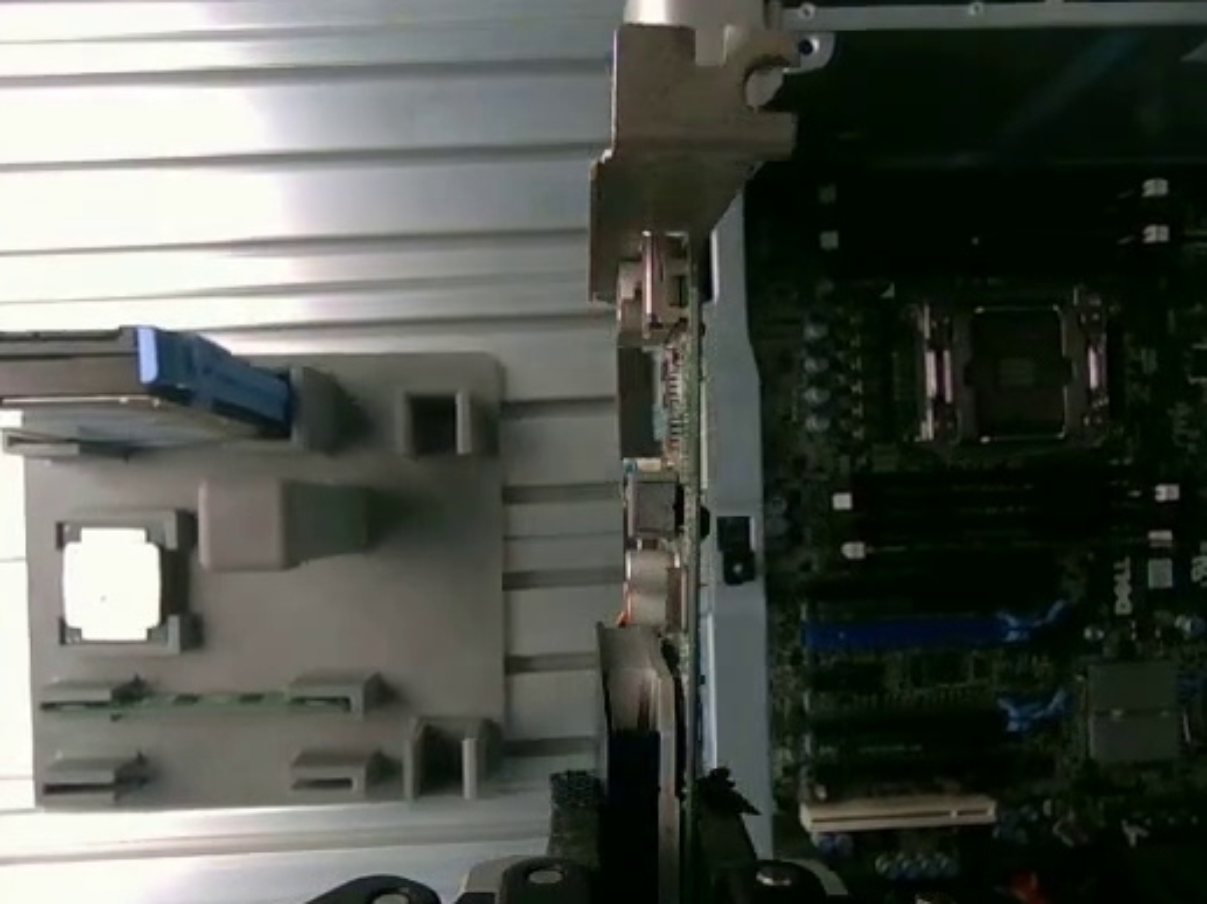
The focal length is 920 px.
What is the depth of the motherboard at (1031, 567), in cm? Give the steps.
Real size ≈ 30.5 cm
Endpoints: (1027, 844), (1037, 173)
Apparent size = sqrt((1037 - 1027)^2 + (844 - 173)^2) = 671 px
Distance = focal length * real size / apparent size = 920 * 30.5 / 671 = 41.8 cm
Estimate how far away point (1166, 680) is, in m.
0.42
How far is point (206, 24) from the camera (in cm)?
42.3
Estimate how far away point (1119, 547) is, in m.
0.42
